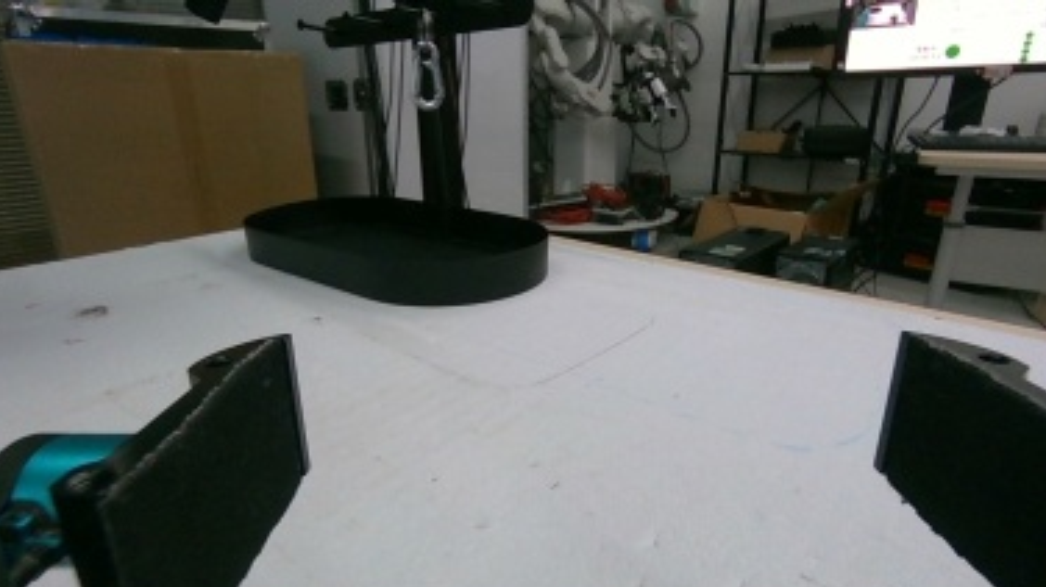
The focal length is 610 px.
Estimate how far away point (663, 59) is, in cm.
323.2
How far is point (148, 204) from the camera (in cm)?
171.1
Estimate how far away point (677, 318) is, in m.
0.37
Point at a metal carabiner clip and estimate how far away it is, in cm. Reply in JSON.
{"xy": [424, 48], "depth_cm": 47.2}
